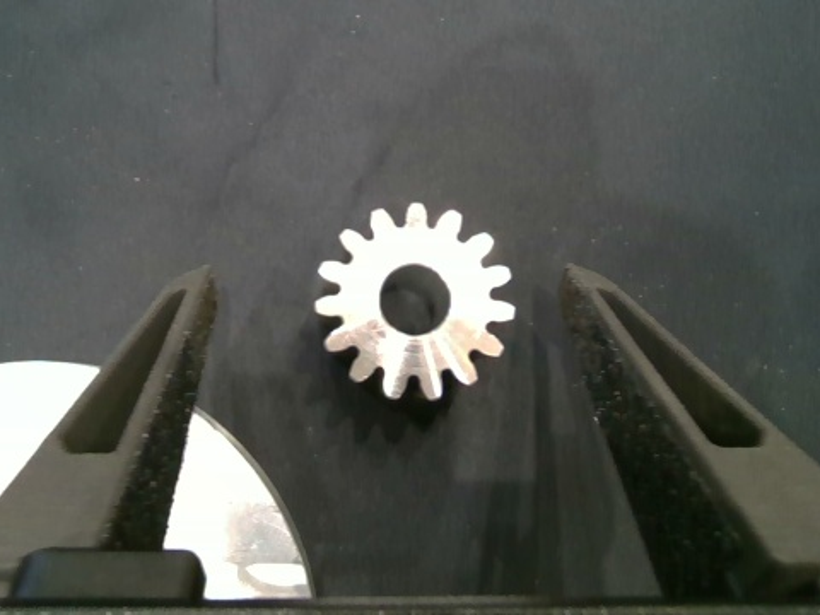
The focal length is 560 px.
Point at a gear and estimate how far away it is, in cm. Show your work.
Location: (414, 246)
Edges: (318, 301), (501, 301)
Span in the image = 501 − 318 = 183 px
True span ≈ 4.0 cm
Depth = focal length × true span / span in the image = 560 × 4.0 / 183 = 12.2 cm
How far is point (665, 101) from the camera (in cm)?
14.5
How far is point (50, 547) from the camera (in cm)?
6.3
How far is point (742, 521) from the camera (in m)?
0.067
